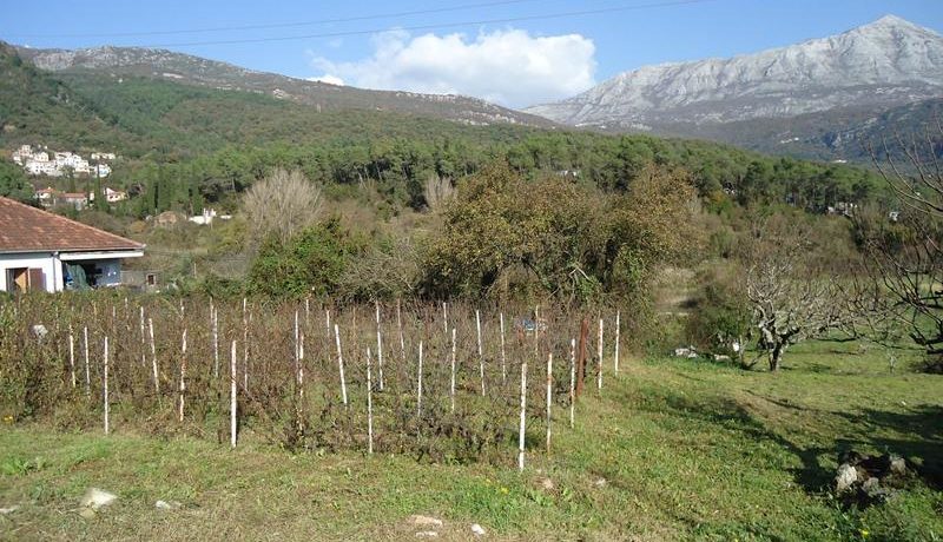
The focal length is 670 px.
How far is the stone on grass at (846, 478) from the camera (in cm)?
640.2
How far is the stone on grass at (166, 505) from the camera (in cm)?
540.6
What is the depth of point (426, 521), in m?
5.215
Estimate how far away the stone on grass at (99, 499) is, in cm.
543.4
